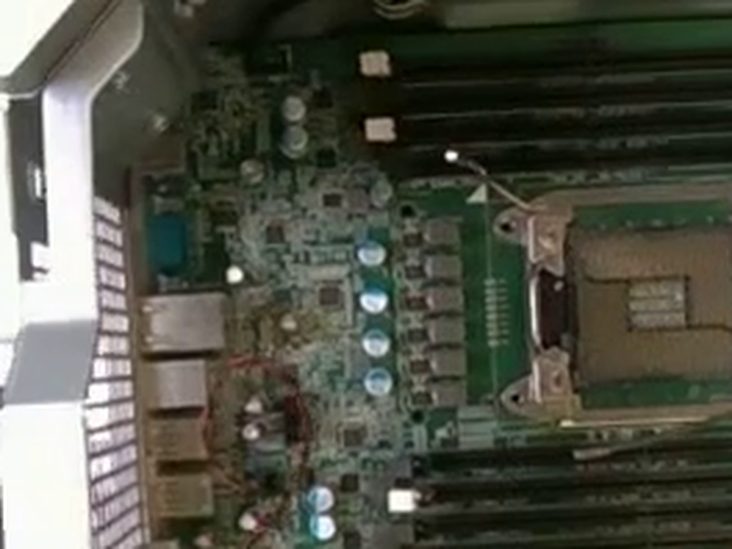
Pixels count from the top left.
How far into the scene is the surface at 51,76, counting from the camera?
22.6 cm
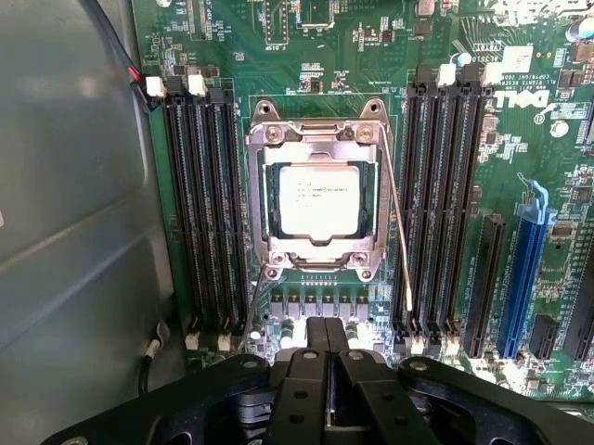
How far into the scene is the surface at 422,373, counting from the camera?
9.9 cm
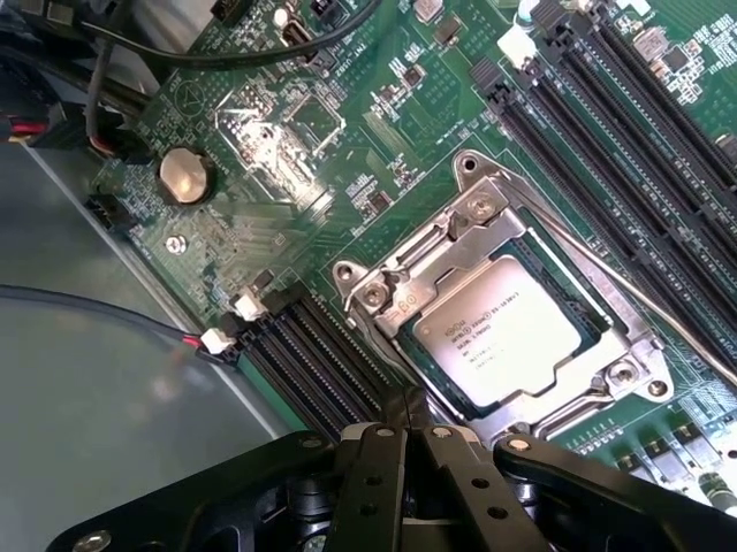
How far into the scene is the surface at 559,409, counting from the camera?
15.1 cm
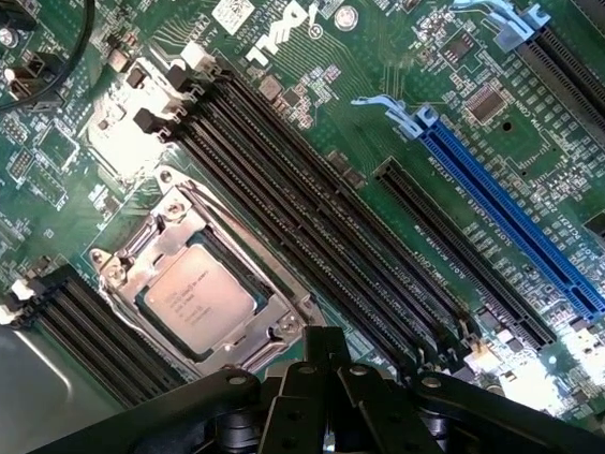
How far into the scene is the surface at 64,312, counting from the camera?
20.5 cm
